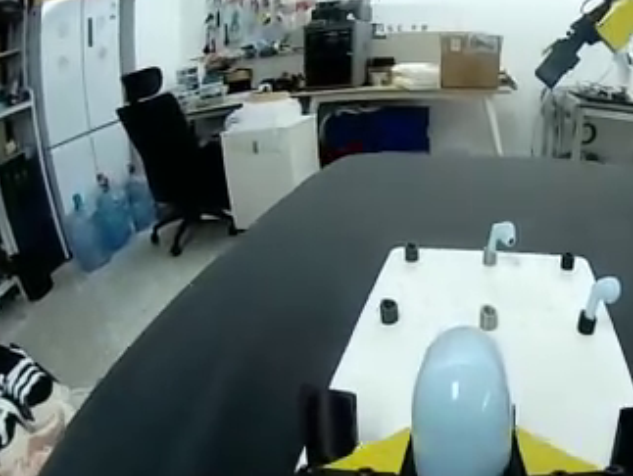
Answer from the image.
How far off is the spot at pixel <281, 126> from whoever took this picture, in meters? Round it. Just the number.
2.16

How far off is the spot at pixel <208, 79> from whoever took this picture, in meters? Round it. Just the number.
3.38

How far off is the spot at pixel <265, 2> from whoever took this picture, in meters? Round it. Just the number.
3.07

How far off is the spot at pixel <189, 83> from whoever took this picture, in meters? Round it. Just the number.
3.43

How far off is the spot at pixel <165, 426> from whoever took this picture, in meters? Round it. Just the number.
0.21

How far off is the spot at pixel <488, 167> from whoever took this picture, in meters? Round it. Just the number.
0.56

